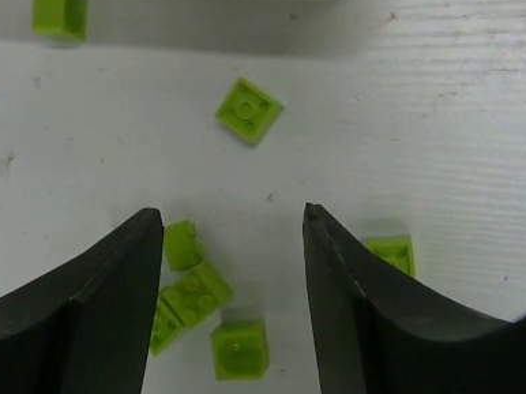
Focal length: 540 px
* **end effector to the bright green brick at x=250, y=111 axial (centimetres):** 4.3
